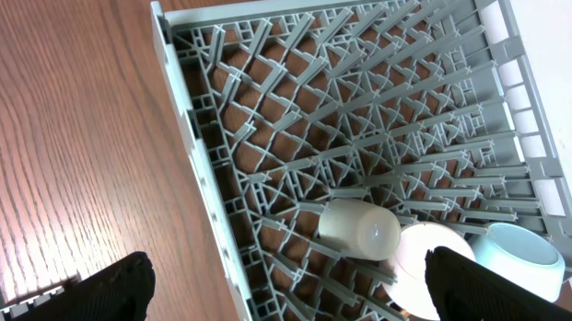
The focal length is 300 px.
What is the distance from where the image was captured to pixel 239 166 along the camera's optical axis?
38.5 centimetres

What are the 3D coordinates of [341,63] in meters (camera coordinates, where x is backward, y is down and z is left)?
(-0.427, -0.139, -0.079)

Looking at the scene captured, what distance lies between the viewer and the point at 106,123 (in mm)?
354

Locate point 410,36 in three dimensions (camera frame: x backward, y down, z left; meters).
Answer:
(-0.496, -0.207, -0.207)

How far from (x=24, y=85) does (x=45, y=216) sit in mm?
151

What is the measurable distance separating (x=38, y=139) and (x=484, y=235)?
1.914 ft

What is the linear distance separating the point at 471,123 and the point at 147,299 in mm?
557

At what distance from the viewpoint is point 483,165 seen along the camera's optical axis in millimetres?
512

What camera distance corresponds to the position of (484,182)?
0.49 m

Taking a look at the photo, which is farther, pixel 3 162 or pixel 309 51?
pixel 309 51

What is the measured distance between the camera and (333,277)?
0.41 meters

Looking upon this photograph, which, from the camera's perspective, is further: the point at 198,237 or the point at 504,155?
the point at 504,155

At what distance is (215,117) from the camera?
379mm

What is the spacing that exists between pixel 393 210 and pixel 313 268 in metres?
0.15

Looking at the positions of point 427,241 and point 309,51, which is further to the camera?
point 309,51

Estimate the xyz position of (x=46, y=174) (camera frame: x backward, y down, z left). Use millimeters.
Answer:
(-331, 15, 269)

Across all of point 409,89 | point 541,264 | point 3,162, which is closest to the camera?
point 3,162

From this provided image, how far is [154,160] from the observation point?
36.6 centimetres

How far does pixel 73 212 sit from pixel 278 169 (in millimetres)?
243

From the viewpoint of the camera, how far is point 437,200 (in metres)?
0.47

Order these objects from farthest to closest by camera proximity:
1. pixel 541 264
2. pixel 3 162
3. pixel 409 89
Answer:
pixel 409 89
pixel 541 264
pixel 3 162

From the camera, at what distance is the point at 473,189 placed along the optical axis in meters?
0.50

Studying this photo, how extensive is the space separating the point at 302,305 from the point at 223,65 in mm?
316
